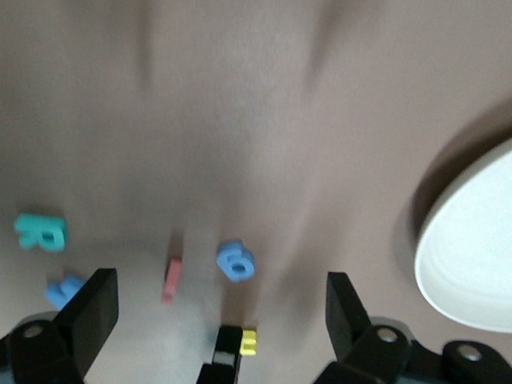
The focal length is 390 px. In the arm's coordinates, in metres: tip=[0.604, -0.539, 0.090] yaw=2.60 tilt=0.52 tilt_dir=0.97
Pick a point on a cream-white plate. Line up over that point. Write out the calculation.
Cream-white plate: pixel (501, 244)
Going straight down, the gripper lands at: (234, 158)
Offset right in the image: about 0.184 m
Offset up in the image: about -0.068 m
Image right, in the arm's axes = (cos(yaw), sin(yaw)) = (cos(2.60), sin(2.60)) = (-0.857, 0.516)
Image up, in the arm's axes = (-sin(yaw), cos(yaw)) = (-0.516, -0.857)
Move = offset right * image right + offset up * image up = 0.184 * (-0.857, 0.516) + (-0.068) * (-0.516, -0.857) = (-0.123, 0.153) m
Target = tip + move = (0.604, -0.539) + (-0.123, 0.153) = (0.481, -0.386) m
Distance to move = sqrt((-0.123)^2 + 0.153^2) = 0.196 m
Lined up before the move (within 0.02 m)? 0.196 >= 0.02, so no
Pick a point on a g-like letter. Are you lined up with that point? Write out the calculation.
G-like letter: pixel (235, 259)
Going straight down, the gripper lands at: (234, 158)
Offset right in the image: about -0.002 m
Offset up in the image: about -0.086 m
Image right, in the arm's axes = (cos(yaw), sin(yaw)) = (cos(2.60), sin(2.60)) = (-0.857, 0.516)
Image up, in the arm's axes = (-sin(yaw), cos(yaw)) = (-0.516, -0.857)
Move = offset right * image right + offset up * image up = -0.002 * (-0.857, 0.516) + (-0.086) * (-0.516, -0.857) = (0.046, 0.073) m
Target = tip + move = (0.604, -0.539) + (0.046, 0.073) = (0.650, -0.466) m
Distance to move = sqrt(0.046^2 + 0.073^2) = 0.086 m
Lined up (within 0.02 m)? 0.086 >= 0.02, so no
